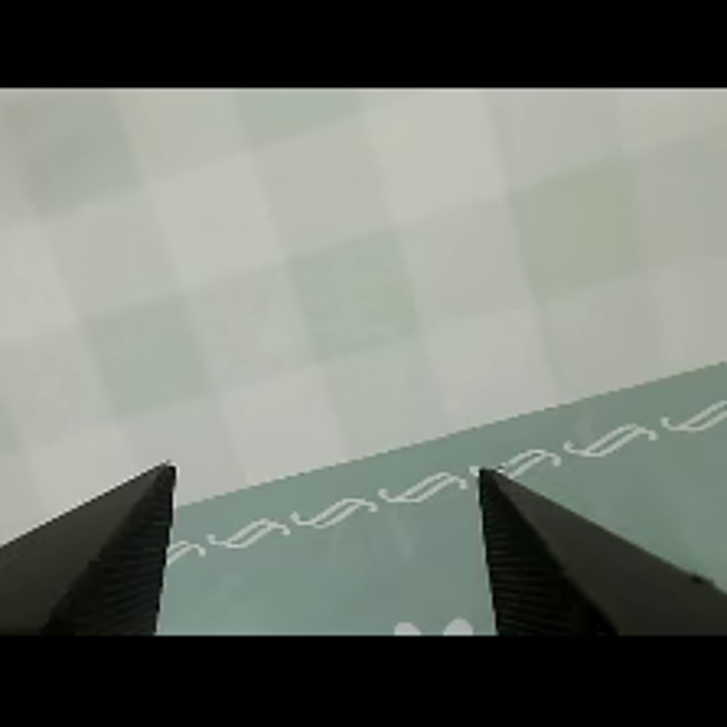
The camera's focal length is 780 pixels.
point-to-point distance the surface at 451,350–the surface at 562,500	70 mm
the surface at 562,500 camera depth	288 mm
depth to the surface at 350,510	291 mm
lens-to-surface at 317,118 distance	253 mm
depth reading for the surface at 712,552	291 mm
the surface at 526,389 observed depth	277 mm
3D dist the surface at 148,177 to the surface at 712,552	241 mm
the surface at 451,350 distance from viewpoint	273 mm
